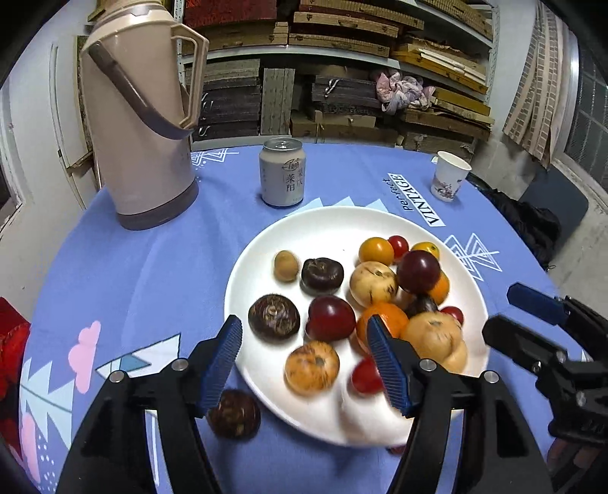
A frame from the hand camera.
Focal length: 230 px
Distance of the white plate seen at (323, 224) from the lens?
0.27 meters
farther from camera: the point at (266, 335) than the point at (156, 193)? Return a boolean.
false
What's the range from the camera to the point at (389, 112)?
1.01 meters
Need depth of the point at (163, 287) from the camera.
0.23 meters
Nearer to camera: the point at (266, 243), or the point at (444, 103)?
the point at (266, 243)
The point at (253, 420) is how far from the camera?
0.14 meters
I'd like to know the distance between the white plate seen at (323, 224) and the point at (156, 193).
0.24 meters
